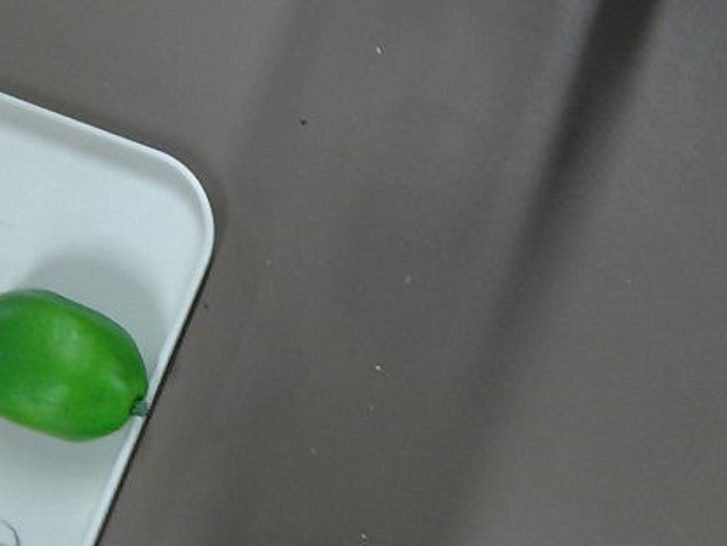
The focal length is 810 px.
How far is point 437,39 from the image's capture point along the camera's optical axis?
33.7 cm

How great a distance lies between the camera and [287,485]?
32.1 cm

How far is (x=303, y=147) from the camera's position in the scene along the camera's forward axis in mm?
337

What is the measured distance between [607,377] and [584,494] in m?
0.05

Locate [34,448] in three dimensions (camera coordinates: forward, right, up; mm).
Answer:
(330, -131, -70)

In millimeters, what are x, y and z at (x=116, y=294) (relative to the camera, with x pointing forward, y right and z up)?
(334, -100, -9)

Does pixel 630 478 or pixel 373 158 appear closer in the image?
pixel 630 478

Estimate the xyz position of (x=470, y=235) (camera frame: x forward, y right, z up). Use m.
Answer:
(0.325, 0.044, 0.015)

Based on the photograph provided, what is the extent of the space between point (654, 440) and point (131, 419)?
204mm

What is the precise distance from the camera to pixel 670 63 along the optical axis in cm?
32.5

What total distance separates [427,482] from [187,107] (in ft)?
0.60

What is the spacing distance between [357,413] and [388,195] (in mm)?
89

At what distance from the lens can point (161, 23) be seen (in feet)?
1.15

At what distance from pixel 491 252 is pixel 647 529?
0.399 feet

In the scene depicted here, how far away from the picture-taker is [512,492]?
0.31 m

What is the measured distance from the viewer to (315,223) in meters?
0.33

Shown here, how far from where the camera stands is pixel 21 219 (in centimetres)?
34.3

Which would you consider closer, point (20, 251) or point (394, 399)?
point (394, 399)

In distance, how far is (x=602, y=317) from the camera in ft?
1.04

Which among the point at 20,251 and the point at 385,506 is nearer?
the point at 385,506
